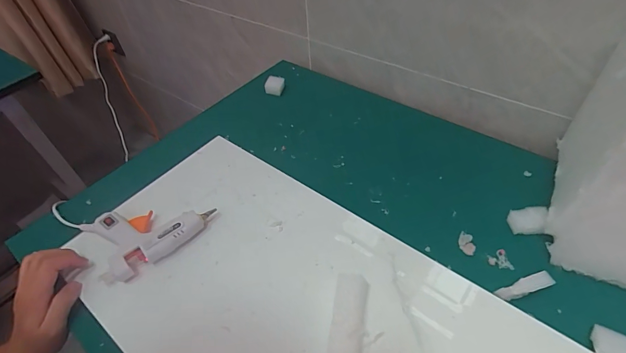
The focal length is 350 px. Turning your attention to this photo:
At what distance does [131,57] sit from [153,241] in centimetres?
116.4

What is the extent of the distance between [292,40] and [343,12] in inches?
5.05

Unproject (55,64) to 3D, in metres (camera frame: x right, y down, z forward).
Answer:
(-0.941, -0.407, 1.268)

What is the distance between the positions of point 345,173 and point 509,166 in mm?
253

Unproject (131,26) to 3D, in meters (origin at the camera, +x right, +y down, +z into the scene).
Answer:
(-0.631, -0.521, 1.210)

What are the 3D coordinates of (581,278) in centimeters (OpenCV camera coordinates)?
(31.7, 12.1, 41.1)

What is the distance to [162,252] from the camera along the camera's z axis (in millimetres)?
442

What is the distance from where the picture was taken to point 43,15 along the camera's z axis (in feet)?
3.934

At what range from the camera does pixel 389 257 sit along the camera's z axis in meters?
0.437

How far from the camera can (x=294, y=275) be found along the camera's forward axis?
0.424 m

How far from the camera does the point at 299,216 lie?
0.485 m

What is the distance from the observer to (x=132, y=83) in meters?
1.453

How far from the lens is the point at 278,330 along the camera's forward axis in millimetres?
381

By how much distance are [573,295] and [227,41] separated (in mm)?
906

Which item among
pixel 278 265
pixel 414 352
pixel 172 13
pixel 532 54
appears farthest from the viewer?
pixel 172 13

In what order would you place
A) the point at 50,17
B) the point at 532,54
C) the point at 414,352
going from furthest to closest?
the point at 50,17
the point at 532,54
the point at 414,352

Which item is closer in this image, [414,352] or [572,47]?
[414,352]

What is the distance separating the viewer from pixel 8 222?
1451 mm

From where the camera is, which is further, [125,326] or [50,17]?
[50,17]

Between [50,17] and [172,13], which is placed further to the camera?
[50,17]

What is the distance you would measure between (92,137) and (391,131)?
1.392 m

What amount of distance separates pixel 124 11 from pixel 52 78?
38.0 cm

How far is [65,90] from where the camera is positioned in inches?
51.66
